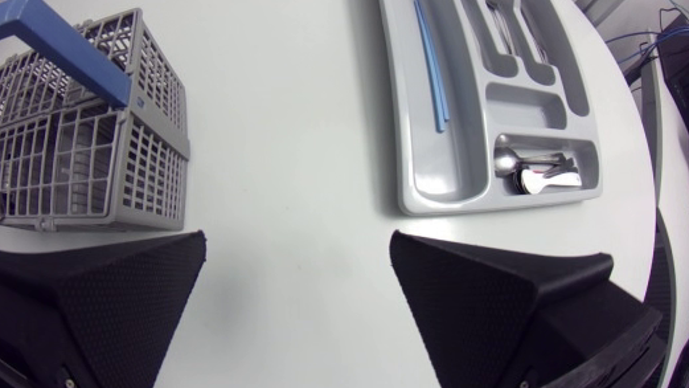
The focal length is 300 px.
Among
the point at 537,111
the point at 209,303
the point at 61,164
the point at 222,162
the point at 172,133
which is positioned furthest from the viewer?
the point at 537,111

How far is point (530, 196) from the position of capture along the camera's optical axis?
254 mm

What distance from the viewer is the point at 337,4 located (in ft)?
0.977

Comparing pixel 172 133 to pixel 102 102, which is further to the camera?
pixel 172 133

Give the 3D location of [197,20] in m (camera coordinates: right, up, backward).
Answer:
(-0.164, 0.197, -0.272)

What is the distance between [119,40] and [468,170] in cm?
30.8

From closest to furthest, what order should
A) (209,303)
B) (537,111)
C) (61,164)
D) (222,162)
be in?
(61,164) < (209,303) < (222,162) < (537,111)

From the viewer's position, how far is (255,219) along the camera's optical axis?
24.7 cm

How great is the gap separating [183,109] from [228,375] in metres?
0.251

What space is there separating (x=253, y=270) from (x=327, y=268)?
0.062 m

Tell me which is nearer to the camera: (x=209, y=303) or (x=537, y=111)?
(x=209, y=303)

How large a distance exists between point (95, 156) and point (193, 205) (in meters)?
0.121

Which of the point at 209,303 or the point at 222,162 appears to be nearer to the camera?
the point at 209,303

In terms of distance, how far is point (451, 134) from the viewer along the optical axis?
0.284m

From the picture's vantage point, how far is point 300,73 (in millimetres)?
276

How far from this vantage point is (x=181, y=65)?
26.0 centimetres

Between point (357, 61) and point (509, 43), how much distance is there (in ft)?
0.735

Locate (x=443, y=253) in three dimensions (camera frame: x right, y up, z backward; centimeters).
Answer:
(3.0, -1.8, -8.5)

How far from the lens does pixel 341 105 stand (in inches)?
10.85

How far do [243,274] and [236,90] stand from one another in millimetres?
172

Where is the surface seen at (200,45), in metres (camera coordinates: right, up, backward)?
(-0.152, 0.158, -0.267)

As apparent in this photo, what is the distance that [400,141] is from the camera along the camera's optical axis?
0.785 ft

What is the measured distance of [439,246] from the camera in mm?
88
